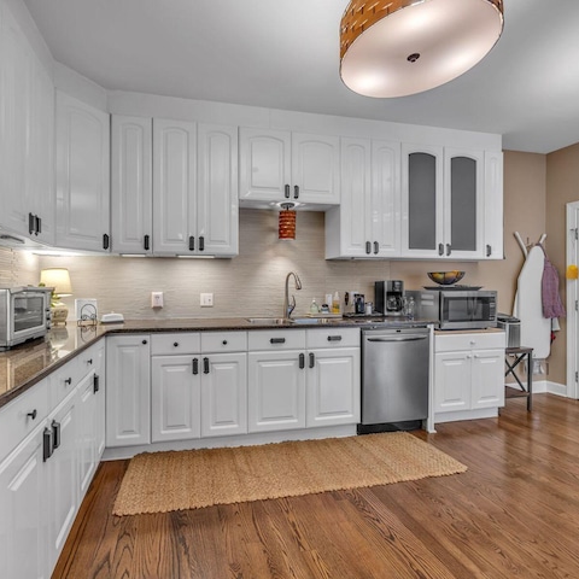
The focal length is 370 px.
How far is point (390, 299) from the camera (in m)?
3.54
